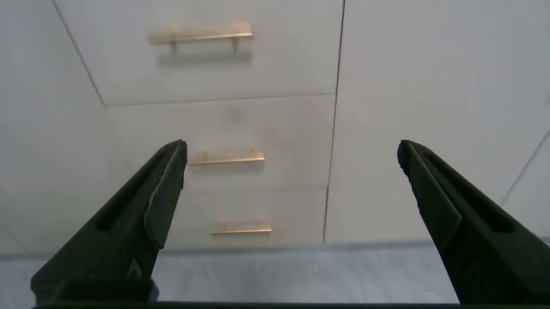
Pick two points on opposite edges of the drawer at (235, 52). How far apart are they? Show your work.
True span ≈ 37.1 cm
Edge pixels: (81, 52), (338, 52)
Span in the image = 338 − 81 = 257 px
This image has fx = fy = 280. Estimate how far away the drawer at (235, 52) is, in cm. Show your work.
Distance = focal length × true span / span in the image = 280 × 37.1 / 257 = 40.4 cm
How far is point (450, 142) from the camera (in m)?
0.505
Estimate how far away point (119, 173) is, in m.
0.559
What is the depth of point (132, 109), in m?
0.463
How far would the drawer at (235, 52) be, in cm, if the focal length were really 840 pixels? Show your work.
Distance = focal length × true span / span in the image = 840 × 37.1 / 257 = 121.3 cm
